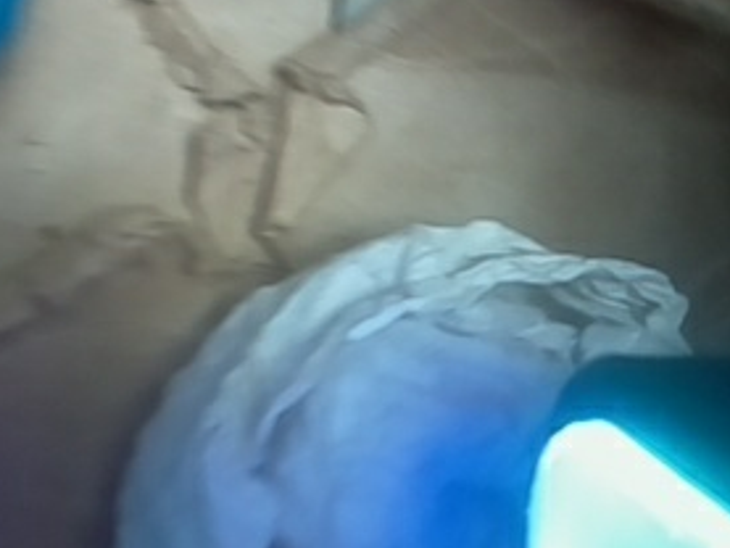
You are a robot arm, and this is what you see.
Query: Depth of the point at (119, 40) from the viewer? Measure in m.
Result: 0.098 m
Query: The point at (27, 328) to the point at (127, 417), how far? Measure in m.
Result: 0.016 m
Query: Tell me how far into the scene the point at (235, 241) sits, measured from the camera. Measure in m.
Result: 0.106 m
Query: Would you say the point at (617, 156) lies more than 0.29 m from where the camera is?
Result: no
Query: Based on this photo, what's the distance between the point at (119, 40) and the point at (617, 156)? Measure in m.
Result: 0.064 m
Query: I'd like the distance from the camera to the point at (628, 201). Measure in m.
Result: 0.119 m
